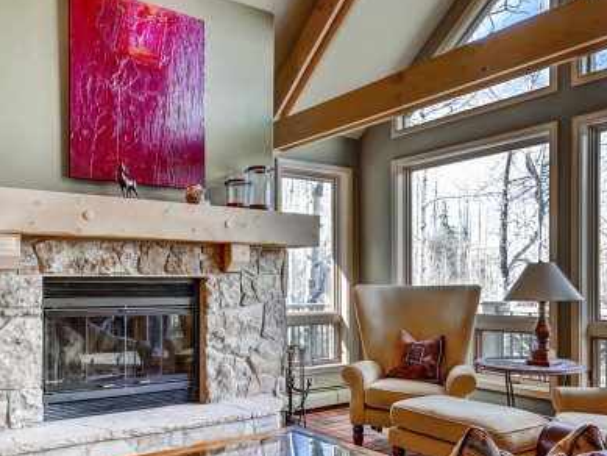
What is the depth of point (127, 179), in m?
3.332
